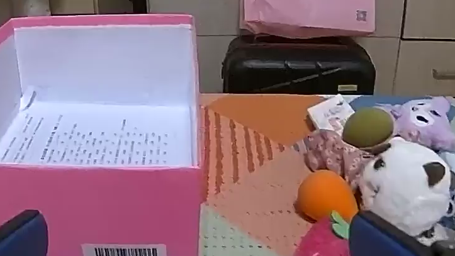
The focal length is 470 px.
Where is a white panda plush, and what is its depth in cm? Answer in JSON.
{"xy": [407, 183], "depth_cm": 30.9}
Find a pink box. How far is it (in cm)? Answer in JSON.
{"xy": [68, 118], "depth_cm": 50.8}
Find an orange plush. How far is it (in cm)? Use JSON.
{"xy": [323, 195], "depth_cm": 34.5}
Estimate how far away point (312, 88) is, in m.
1.04
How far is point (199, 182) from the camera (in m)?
0.24
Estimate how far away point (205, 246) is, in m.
0.34
